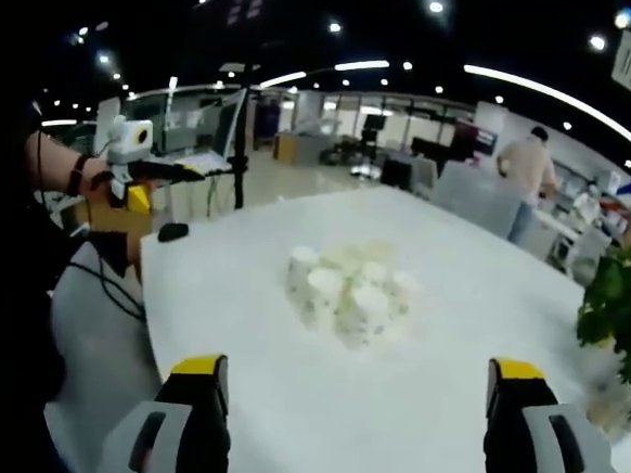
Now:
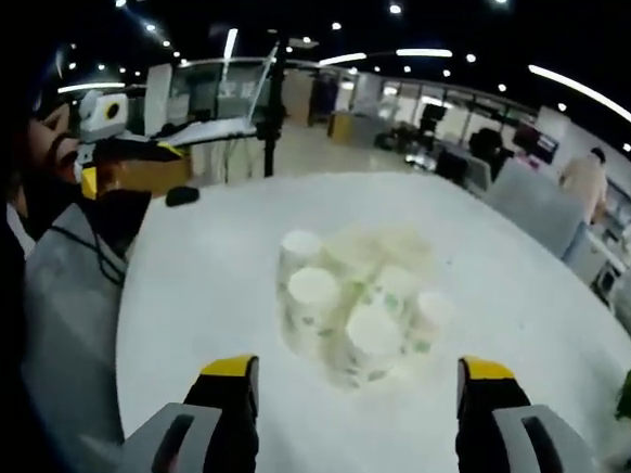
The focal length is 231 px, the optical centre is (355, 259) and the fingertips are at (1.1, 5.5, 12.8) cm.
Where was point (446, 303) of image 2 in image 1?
[412, 279]
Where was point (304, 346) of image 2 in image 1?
[322, 324]
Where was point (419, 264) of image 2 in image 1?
[387, 258]
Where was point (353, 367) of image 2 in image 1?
[364, 325]
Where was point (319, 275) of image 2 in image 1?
[326, 272]
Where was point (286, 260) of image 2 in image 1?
[296, 268]
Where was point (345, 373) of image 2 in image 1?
[357, 333]
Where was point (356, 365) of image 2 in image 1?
[365, 323]
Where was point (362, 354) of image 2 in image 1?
[369, 313]
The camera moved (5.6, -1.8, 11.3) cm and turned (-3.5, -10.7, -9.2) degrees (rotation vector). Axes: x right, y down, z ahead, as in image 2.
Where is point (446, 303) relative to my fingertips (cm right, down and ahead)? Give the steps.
In image 1: (412, 279)
Lens distortion: too large to triangulate
Depth ~ 23.3 cm
Right of the camera ~ 9.8 cm
Down from the camera ~ 4.8 cm
From the fingertips = (right, down, depth) - fingertips = (9.8, 4.8, 23.3) - (1.1, 5.5, 12.8) = (8.7, -0.7, 10.5) cm
Is that point where the fingertips would close? no
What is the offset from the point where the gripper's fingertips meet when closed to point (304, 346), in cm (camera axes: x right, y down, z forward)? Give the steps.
In image 1: (322, 324)
Lens distortion: small
With the camera's turn undone = (322, 324) rotated by (3.5, 10.7, 9.2) degrees = (357, 306)
Disparity in x = 357 - 304 = 53 px
Pixels from centre = 357 - 355 = 2 px
Depth = (focal length * move right - pixels from centre * move ahead) / disparity = (231 * 5.6 - 2 * 11.3) / 53 = (1293.6 - 22.6) / 53 = 1271 / 53 = 24.0 cm
Right of the camera ~ -5.8 cm
Down from the camera ~ 9.8 cm
From the fingertips = (right, down, depth) - fingertips = (-5.8, 9.8, 24.0) - (1.1, 5.5, 12.8) = (-6.9, 4.3, 11.2) cm
Is that point where the fingertips would close? no
